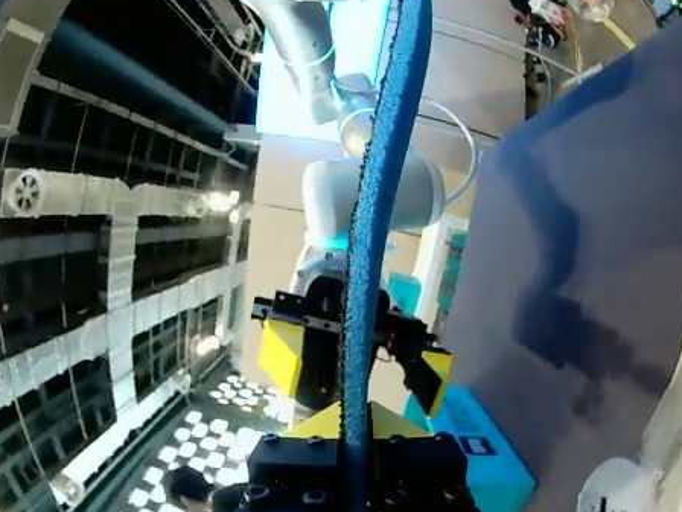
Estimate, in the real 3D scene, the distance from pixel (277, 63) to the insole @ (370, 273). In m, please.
1.80 m.
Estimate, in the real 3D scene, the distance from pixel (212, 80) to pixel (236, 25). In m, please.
1.31 m.
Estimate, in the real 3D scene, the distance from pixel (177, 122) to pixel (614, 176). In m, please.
6.42 m.
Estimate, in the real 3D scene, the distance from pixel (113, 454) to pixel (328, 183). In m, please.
5.80 m.
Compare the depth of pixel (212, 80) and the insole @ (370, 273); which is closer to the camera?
The insole @ (370, 273).
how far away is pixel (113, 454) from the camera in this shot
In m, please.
3.47 m.
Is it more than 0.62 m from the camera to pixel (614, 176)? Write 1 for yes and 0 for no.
0
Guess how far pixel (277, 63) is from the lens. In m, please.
1.50 m.
